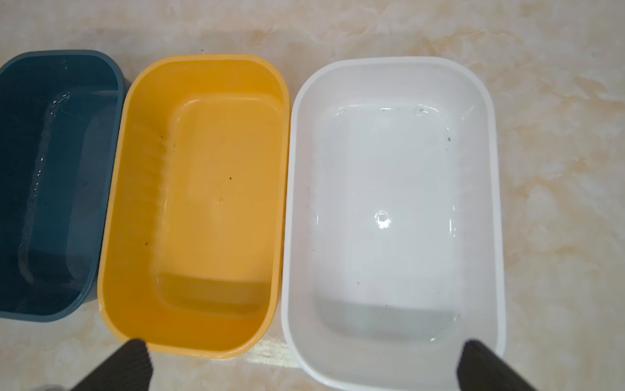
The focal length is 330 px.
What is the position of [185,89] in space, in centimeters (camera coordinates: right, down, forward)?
(-13.6, -10.7, 34.2)

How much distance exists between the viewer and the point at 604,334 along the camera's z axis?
11.37 inches

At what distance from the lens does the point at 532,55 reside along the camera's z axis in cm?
32.3

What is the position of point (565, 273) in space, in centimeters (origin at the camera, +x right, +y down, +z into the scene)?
(22.2, 6.3, 29.8)

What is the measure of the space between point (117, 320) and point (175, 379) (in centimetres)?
9.0

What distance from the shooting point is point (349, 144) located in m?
0.333

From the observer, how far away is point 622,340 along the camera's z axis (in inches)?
11.28

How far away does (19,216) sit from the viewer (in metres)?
0.361

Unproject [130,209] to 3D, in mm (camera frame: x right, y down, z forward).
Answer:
(-175, 12, 311)

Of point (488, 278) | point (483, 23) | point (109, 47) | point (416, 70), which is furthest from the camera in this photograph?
point (109, 47)

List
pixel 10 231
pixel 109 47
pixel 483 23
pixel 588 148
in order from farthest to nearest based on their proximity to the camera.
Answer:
pixel 109 47 → pixel 10 231 → pixel 483 23 → pixel 588 148

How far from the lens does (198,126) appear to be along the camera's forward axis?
0.358m

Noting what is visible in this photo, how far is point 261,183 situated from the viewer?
1.119 ft

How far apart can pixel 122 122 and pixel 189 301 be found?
17.6cm

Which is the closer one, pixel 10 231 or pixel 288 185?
pixel 288 185

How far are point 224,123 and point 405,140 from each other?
0.633 feet

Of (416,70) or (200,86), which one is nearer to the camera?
(416,70)

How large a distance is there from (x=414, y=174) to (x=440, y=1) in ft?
0.582

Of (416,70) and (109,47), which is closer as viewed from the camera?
(416,70)

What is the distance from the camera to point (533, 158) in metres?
0.312

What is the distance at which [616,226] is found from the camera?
296mm

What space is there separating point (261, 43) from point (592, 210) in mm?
360

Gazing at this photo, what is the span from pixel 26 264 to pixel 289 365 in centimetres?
31.1
